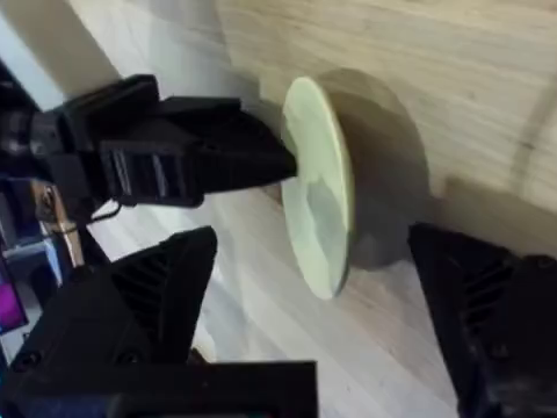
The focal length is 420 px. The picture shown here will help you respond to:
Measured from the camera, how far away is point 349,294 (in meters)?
0.264

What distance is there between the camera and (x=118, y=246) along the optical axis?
70.8 cm

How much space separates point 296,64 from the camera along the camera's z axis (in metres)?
0.243

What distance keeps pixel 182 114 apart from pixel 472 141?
0.172m

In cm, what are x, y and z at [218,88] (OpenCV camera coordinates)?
(-4.4, -9.0, 31.9)

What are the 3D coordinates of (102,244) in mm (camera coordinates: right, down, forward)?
(-317, 64, 796)

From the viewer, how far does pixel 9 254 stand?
1942 mm

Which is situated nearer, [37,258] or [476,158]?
[476,158]

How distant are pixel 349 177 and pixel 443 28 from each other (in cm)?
7.1

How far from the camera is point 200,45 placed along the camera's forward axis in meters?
0.321

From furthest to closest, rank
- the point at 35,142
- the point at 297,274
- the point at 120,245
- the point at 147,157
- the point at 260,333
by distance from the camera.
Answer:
the point at 120,245
the point at 260,333
the point at 297,274
the point at 35,142
the point at 147,157

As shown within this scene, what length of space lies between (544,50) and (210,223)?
310mm

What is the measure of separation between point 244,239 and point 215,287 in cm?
10.1

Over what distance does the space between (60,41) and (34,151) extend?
67 millimetres

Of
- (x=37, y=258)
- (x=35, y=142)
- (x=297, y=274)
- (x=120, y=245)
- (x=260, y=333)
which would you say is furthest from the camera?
(x=37, y=258)

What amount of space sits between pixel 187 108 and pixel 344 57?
0.356ft

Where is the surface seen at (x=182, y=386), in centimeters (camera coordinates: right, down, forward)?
(-2.3, 4.3, 10.5)

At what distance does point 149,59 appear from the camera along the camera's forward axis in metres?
0.400

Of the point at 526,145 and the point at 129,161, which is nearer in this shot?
the point at 526,145

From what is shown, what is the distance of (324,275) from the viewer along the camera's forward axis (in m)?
0.221

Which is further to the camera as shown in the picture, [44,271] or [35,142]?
[44,271]

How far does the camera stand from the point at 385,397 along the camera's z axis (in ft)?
0.871

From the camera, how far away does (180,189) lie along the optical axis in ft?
0.757
